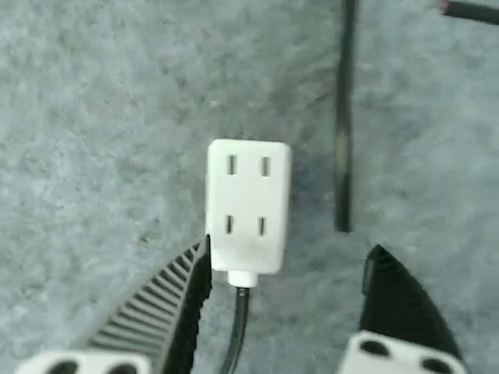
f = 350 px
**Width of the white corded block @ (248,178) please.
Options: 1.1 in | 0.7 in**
1.1 in

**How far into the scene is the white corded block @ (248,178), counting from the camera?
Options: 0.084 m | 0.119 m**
0.119 m

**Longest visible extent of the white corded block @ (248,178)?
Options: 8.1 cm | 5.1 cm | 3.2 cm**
5.1 cm

